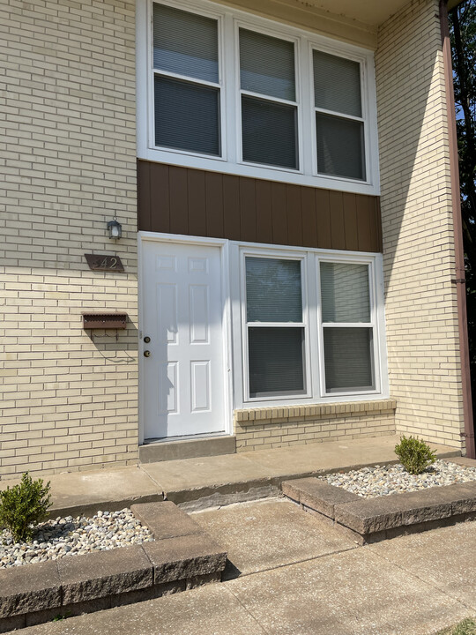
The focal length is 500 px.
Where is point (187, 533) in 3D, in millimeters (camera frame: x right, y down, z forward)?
(-308, 1309, 3043)

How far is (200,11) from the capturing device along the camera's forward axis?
5.58 meters

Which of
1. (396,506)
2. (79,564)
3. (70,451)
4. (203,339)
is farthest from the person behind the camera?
(203,339)

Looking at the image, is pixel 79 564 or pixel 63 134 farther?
pixel 63 134

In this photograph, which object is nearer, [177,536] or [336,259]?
[177,536]

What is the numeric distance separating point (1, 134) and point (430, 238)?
454cm

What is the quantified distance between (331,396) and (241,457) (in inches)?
57.5

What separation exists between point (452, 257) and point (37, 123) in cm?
444

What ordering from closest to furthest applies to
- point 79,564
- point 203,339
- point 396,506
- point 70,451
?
point 79,564
point 396,506
point 70,451
point 203,339

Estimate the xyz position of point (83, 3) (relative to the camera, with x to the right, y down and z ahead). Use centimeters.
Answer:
(-151, -307, 489)

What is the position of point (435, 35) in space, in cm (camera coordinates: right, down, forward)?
(227, -323, 575)

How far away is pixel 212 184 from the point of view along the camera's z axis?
5406 mm

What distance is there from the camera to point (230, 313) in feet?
17.6

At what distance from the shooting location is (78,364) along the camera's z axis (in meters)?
4.57

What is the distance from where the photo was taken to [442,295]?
556 cm

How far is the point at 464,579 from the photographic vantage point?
2.83 meters

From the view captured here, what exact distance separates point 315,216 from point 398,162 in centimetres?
130

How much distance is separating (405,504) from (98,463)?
2667mm

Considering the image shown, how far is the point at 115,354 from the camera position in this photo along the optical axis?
4715 millimetres

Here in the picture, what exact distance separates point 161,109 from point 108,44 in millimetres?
773

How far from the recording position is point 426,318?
18.9 feet

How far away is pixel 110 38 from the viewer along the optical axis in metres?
4.99

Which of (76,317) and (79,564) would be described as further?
(76,317)
